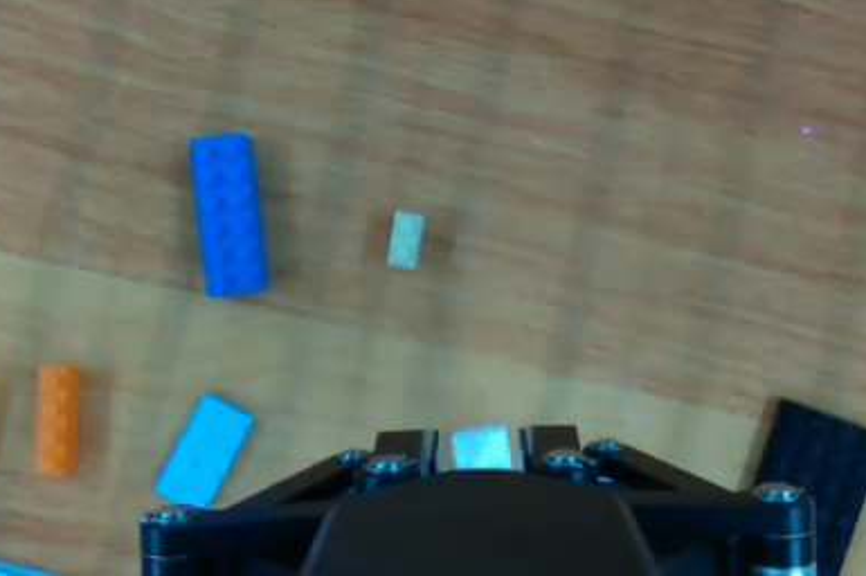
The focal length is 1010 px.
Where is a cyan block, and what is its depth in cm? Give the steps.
Position in the image: (208, 446)
Opposite edges: (179, 441), (231, 467)
Span in pixels = √((231 - 179)² + (467 - 441)²) = 58 px
Actual span ≈ 1.8 cm
Distance from the camera = focal length · actual span / span in pixels = 1010 · 1.8 / 58 = 31.3 cm
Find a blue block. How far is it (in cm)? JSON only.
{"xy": [226, 212], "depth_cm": 30.5}
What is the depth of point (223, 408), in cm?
30.6
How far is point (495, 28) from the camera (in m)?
0.32
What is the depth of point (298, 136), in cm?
31.6
